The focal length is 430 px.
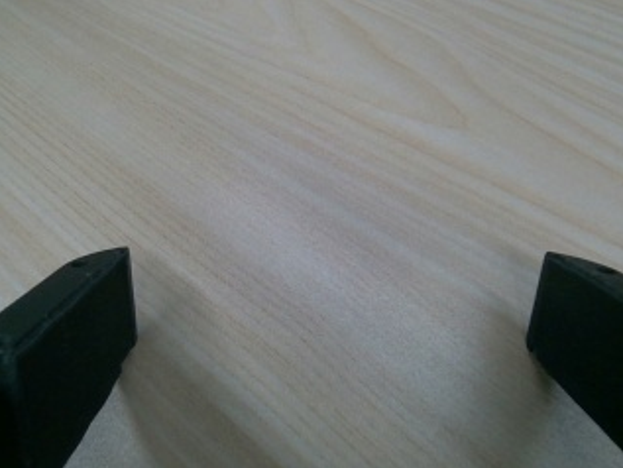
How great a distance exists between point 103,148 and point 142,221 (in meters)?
0.029

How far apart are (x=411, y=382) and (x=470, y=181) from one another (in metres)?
0.059

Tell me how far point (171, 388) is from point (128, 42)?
0.381 ft

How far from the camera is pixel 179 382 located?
0.313ft

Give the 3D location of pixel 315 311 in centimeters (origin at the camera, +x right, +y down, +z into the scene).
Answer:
(0.1, 1.9, 10.4)

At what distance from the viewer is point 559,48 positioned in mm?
150

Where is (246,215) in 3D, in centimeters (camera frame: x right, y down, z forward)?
(-1.8, -0.5, 11.5)

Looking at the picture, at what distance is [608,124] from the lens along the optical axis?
0.135 meters

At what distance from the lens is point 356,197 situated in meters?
0.119

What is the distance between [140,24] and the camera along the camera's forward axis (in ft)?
0.483

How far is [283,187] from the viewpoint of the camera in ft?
0.392

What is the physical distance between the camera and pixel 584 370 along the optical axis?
0.075 meters

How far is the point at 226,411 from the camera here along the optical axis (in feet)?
0.306

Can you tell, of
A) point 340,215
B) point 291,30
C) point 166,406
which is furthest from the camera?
point 291,30

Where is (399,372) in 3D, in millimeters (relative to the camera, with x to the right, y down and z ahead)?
(20, 32, 99)

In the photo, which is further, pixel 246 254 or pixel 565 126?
pixel 565 126

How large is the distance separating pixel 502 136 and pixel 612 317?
76 mm

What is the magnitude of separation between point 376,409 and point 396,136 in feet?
0.252

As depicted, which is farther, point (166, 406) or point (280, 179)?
point (280, 179)

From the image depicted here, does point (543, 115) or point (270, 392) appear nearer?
point (270, 392)

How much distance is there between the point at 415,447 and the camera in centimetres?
9.2

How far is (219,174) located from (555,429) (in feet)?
0.336

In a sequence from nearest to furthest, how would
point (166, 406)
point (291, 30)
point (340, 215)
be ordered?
point (166, 406) < point (340, 215) < point (291, 30)
